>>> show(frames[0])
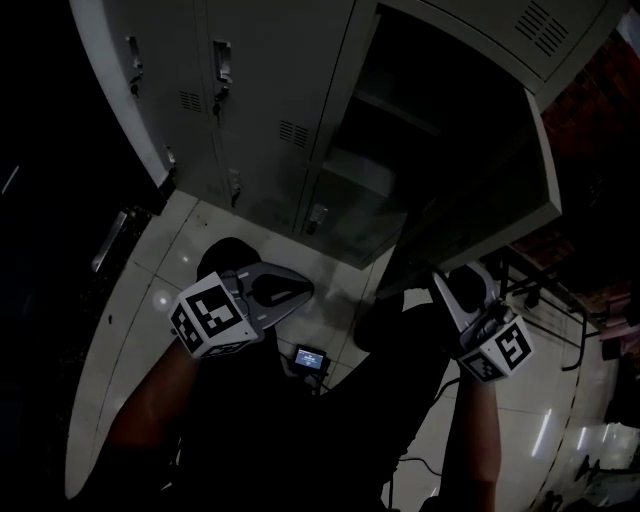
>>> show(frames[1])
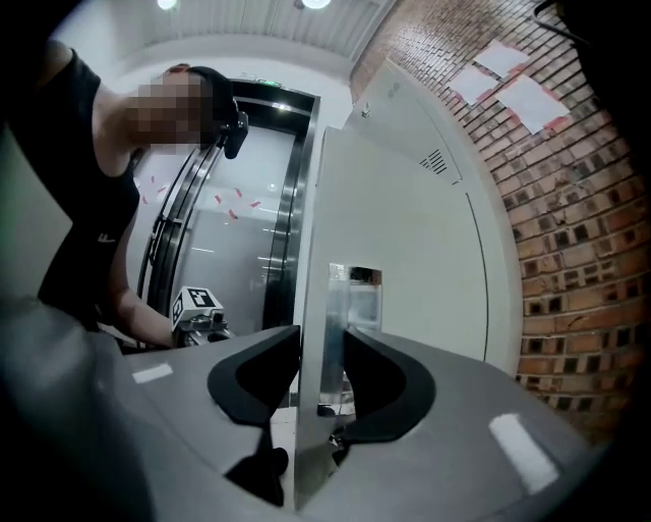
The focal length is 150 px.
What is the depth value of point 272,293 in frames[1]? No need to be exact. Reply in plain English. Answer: Point 272,293 in frames[1] sits about 1071 mm away.
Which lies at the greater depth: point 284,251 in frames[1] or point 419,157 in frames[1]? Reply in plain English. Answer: It's point 284,251 in frames[1].
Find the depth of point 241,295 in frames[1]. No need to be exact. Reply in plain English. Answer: 1016 mm.
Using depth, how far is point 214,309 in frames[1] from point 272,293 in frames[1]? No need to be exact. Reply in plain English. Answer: Straight line: 828 mm.
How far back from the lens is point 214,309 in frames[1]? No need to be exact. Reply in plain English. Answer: About 272 mm.
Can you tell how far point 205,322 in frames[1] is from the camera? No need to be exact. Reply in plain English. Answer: The camera is 242 mm from point 205,322 in frames[1].
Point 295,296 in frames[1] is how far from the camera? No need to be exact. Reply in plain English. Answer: Roughly 975 mm from the viewpoint.
